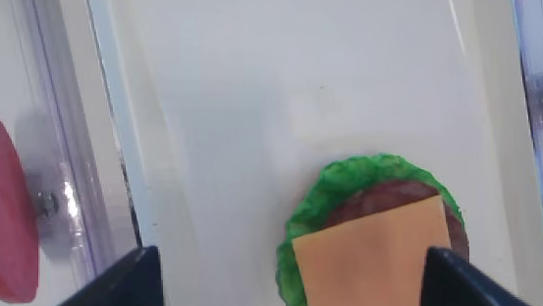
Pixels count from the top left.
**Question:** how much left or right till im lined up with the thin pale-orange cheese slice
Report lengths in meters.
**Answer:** 0.037 m right.

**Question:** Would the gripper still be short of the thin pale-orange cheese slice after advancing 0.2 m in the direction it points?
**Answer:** No.

